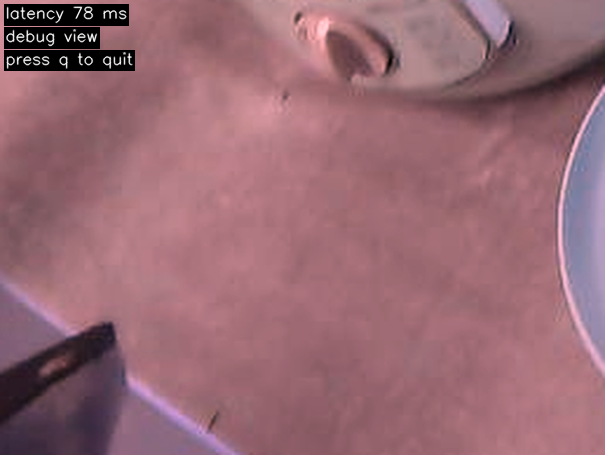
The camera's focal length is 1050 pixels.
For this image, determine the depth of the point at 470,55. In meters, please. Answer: roughly 0.394 m
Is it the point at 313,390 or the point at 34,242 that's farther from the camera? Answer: the point at 34,242
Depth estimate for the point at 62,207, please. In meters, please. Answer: roughly 0.594 m
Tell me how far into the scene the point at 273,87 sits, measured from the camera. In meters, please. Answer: roughly 0.542 m
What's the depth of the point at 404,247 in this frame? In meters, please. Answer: roughly 0.461 m
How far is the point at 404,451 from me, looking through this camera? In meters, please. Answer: roughly 0.425 m
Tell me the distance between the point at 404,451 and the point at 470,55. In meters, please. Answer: roughly 0.159 m
